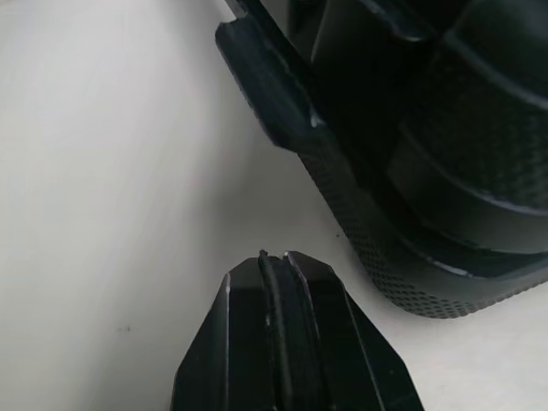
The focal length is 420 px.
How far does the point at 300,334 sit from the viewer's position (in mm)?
64

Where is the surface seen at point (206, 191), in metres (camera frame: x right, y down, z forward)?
(-0.019, -0.004, 0.118)

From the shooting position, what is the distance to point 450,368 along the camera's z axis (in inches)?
3.50

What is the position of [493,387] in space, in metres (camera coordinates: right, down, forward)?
(0.045, 0.037, 0.086)

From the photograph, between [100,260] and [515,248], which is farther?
[100,260]

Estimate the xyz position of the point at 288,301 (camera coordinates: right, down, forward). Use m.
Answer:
(0.002, 0.016, 0.069)

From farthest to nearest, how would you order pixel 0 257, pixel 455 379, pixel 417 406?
pixel 0 257
pixel 455 379
pixel 417 406

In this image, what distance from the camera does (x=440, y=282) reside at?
73mm

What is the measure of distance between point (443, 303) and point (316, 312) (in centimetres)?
2.8

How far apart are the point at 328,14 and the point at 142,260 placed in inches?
2.93

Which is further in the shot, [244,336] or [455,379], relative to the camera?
[455,379]

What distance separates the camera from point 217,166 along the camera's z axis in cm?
12.3

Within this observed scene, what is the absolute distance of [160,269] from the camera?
0.351ft

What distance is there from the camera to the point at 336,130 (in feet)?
0.238

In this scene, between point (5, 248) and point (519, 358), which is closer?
point (519, 358)

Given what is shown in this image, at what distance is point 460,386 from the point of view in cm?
8.6

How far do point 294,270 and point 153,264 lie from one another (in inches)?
1.84

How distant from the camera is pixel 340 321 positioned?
0.224 ft

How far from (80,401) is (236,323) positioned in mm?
53

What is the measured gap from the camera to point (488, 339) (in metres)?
0.090

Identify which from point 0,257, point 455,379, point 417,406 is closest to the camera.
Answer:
point 417,406

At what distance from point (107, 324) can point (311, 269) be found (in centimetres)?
5.5
